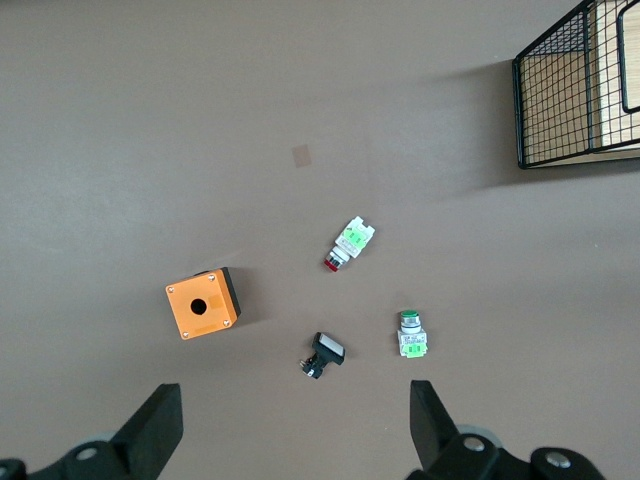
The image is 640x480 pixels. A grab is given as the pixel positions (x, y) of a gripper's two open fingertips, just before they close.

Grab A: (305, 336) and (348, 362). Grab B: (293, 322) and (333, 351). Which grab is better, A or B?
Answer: A

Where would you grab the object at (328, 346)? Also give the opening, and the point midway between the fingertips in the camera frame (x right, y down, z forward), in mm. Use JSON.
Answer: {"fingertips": [[304, 337], [346, 364]], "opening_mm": 76, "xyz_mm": [4, 159, 578]}

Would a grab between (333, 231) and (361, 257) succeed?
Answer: Yes

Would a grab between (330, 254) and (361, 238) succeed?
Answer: No

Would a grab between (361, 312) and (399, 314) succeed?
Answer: No

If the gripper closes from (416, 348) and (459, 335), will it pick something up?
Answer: No

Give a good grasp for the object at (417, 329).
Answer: [[390, 332], [429, 331]]

